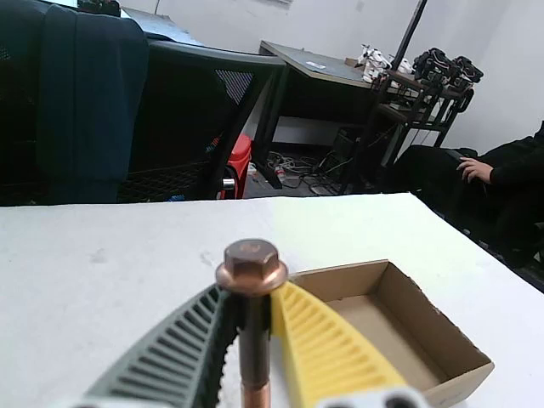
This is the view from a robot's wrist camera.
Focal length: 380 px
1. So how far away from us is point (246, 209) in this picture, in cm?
60.5 centimetres
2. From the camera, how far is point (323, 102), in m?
2.518 metres
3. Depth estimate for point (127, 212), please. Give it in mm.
523 millimetres
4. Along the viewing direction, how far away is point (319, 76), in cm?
199.7 centimetres
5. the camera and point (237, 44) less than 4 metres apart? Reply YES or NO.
YES
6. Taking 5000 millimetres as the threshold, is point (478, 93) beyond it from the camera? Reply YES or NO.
NO
